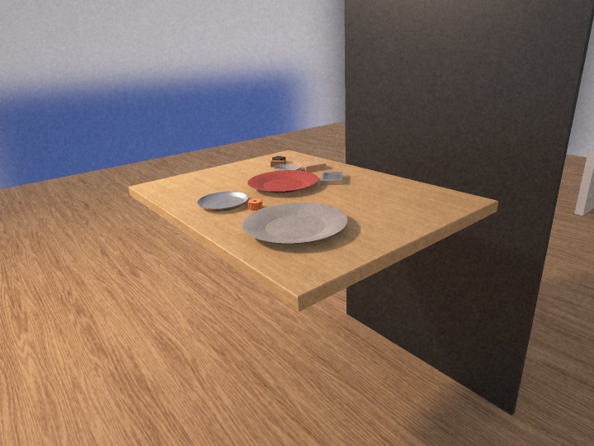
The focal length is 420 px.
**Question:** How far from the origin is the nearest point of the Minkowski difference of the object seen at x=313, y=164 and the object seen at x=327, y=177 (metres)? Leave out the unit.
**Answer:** 0.067

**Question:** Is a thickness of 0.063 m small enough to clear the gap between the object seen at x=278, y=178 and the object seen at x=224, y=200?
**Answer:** No

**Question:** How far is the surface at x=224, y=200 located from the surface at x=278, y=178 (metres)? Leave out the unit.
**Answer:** 0.216

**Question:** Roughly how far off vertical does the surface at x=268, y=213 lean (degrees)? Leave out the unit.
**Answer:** 73

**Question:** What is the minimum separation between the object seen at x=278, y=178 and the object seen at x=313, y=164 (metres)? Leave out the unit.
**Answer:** 0.043

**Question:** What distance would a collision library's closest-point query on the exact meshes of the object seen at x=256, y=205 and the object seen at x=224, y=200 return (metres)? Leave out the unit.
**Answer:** 0.012

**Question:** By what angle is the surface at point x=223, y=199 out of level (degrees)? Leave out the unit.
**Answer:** 2

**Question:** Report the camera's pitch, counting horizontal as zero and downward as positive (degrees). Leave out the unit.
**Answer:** 23

